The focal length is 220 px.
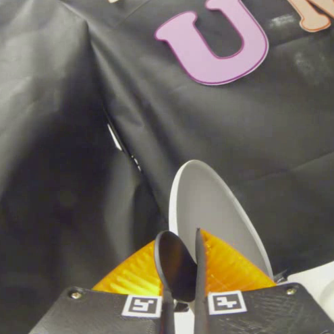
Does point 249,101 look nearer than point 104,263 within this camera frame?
No

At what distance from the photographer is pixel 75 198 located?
1.400 feet

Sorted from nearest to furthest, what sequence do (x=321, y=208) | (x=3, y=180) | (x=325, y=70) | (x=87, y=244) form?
(x=3, y=180) → (x=87, y=244) → (x=325, y=70) → (x=321, y=208)

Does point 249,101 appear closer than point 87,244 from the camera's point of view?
No

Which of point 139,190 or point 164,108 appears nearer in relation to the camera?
point 139,190

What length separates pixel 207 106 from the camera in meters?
0.617

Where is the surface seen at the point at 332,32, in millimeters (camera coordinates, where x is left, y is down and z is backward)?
(-496, -460, -403)

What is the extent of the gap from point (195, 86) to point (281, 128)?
29.0 cm

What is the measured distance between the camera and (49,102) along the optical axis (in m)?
0.410

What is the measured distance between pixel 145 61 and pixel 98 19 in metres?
0.321

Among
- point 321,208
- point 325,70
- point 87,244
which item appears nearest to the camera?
point 87,244

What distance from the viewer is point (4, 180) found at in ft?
0.995

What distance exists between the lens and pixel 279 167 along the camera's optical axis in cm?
59.1

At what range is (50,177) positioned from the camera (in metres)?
0.385

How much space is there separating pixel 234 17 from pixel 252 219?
735 millimetres

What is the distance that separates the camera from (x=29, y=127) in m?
0.363

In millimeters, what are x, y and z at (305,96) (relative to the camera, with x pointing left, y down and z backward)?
(-390, -225, -507)

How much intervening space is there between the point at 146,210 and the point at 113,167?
0.148 m

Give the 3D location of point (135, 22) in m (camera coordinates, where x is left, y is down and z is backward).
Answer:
(0.124, -0.573, -0.612)

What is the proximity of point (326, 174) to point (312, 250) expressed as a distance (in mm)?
316

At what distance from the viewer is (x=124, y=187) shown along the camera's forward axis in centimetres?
53.4

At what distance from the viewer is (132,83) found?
645mm

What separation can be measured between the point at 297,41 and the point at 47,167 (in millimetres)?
739
